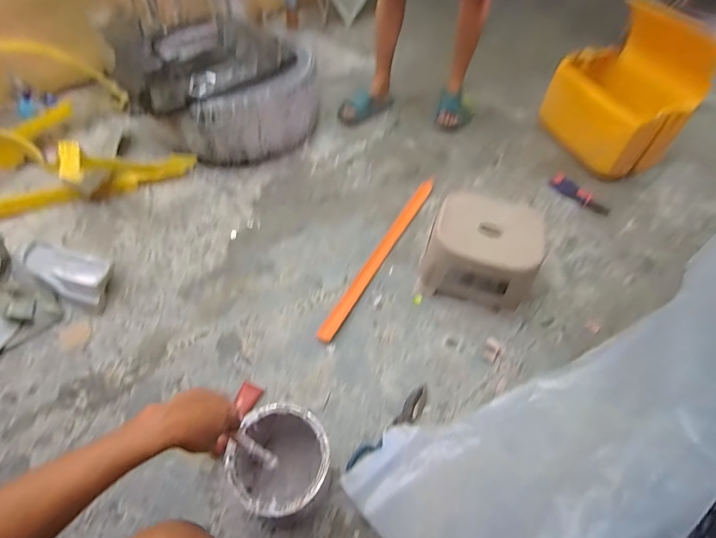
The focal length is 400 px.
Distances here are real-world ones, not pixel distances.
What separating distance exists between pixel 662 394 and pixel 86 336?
121.1 cm

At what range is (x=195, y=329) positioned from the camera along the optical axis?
98.1 cm

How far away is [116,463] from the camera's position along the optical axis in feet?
1.362

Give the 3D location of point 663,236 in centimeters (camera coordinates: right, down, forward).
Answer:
(90.2, -9.7, 123.9)

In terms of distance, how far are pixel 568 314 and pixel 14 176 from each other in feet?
5.811

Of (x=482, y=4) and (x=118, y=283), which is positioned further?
(x=482, y=4)

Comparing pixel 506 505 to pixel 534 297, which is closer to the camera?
pixel 506 505

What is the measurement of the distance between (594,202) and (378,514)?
111.6cm

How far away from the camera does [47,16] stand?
1371mm

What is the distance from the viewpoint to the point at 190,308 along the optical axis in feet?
3.330

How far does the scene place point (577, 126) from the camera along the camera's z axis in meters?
1.369

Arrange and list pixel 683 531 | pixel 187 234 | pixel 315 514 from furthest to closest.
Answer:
pixel 187 234 > pixel 315 514 > pixel 683 531

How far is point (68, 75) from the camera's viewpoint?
5.058ft

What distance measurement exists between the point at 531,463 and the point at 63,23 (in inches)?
78.62

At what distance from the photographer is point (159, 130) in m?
1.297

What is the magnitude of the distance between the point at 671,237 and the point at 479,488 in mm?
1025

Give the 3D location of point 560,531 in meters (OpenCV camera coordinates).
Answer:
(0.281, 0.365, 0.578)

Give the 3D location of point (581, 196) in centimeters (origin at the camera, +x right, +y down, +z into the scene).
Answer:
(70.8, -23.0, 131.3)

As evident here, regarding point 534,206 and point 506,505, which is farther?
point 534,206

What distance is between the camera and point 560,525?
1.917 feet

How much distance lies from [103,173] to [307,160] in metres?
0.648

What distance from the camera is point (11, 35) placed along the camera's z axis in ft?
4.296

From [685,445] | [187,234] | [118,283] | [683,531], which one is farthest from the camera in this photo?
[187,234]
